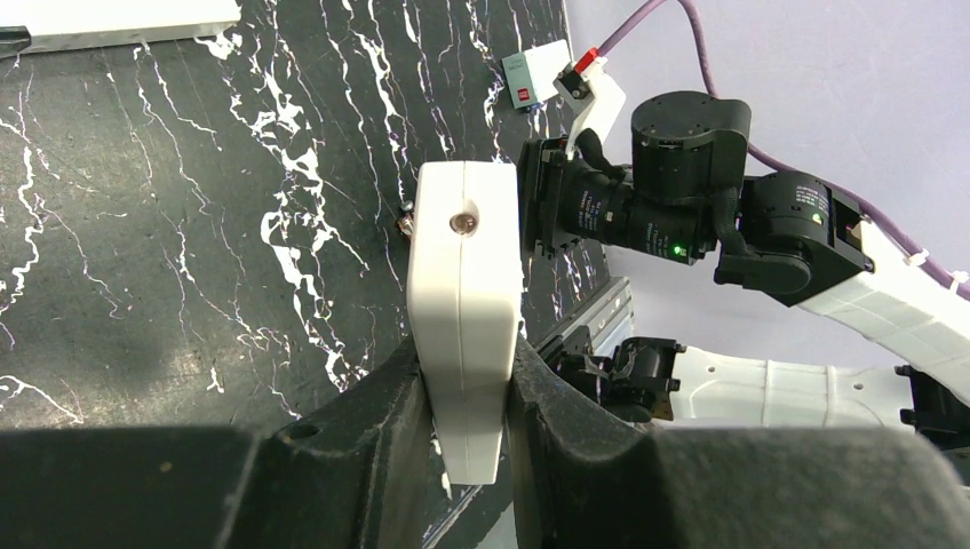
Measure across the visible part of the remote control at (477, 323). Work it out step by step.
Physical size ≈ 1.9 cm
Edges: (411, 323), (517, 323)
Size in the image = 517 - 411 = 106 px
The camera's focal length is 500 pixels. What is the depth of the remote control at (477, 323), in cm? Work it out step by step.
Depth = focal length · physical size / size in the image = 500 · 1.9 / 106 = 9.0 cm
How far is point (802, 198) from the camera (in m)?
0.326
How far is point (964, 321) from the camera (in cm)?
32.8
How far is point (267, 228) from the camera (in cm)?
30.8
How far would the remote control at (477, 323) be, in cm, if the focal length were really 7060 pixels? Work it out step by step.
Depth = focal length · physical size / size in the image = 7060 · 1.9 / 106 = 126.5 cm
